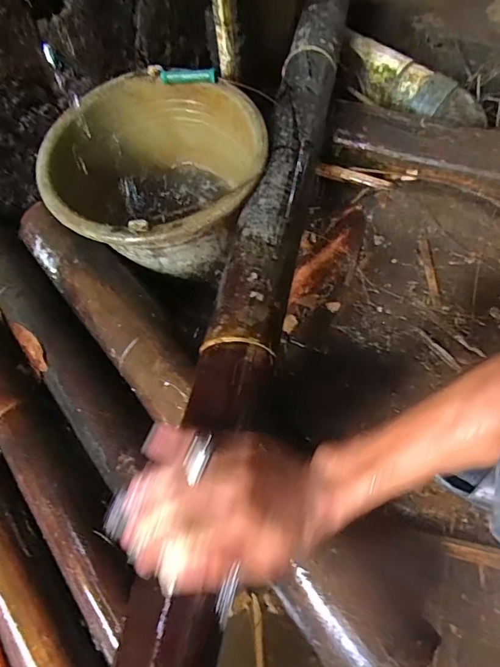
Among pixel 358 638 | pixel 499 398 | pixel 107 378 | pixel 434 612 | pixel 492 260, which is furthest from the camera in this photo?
pixel 492 260

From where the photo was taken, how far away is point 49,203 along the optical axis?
553 millimetres

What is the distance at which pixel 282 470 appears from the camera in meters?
0.365

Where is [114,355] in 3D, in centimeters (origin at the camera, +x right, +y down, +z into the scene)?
(-16.5, 2.6, 56.3)

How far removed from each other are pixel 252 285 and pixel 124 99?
37.0cm

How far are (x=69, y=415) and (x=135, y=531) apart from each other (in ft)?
0.810

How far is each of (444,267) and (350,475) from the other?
16.27 inches

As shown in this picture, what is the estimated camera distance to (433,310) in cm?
63.0

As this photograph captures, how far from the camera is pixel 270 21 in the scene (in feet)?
2.705

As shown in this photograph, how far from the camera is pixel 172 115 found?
66.6cm

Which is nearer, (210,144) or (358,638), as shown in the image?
(358,638)

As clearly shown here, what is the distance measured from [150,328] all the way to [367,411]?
0.282m

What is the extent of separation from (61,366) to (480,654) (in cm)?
55.1

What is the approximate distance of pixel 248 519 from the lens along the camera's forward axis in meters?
0.335

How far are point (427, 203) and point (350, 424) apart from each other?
35.6cm

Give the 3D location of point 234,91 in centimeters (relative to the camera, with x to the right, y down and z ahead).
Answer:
(-2.0, -31.9, 60.6)

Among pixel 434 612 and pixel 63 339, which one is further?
pixel 63 339

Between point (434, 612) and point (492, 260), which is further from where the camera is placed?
point (492, 260)

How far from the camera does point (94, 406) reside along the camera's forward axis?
547 millimetres

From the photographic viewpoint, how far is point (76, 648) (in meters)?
0.446

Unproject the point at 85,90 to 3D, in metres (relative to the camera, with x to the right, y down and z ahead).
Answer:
(-0.230, -0.339, 0.642)

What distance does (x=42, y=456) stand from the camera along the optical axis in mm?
509

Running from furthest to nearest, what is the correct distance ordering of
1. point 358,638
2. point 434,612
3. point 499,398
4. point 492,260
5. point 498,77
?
1. point 498,77
2. point 492,260
3. point 434,612
4. point 358,638
5. point 499,398
